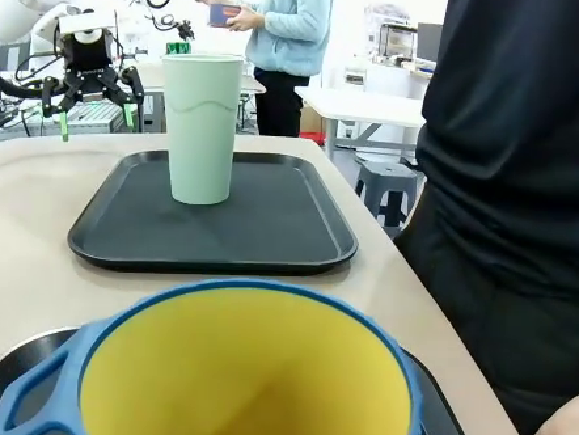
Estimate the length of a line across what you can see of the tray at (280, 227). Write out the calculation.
Real size ~ 26.7 cm
Edges: (85, 209), (343, 216)
Size in the image = sqrt((343 - 85)**2 + (216 - 209)**2) = 258 px
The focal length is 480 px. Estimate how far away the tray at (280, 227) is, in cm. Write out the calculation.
Depth = focal length * real size / size in the image = 480 * 26.7 / 258 = 49.7 cm
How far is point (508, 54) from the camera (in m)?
0.285
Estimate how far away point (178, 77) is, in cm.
44.0
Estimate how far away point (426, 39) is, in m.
3.338
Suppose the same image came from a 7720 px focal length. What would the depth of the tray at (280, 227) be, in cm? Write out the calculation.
Depth = focal length * real size / size in the image = 7720 * 26.7 / 258 = 798.9 cm
